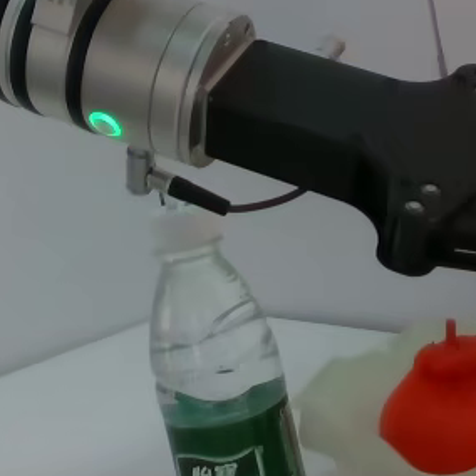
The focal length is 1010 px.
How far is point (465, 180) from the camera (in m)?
0.345
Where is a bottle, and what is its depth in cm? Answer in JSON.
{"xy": [217, 362], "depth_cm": 45.1}
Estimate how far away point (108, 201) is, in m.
1.038
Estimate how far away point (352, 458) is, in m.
0.477
